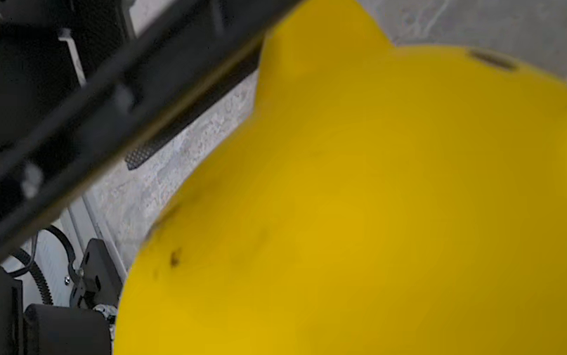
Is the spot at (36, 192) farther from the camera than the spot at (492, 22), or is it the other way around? the spot at (492, 22)
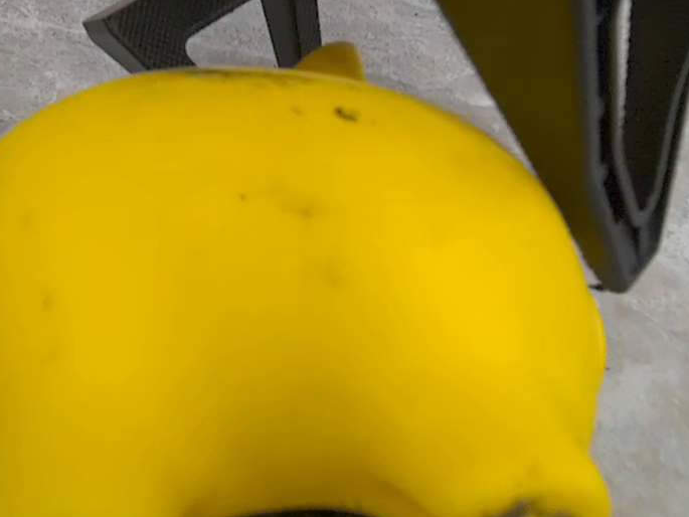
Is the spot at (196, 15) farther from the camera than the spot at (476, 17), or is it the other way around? the spot at (196, 15)
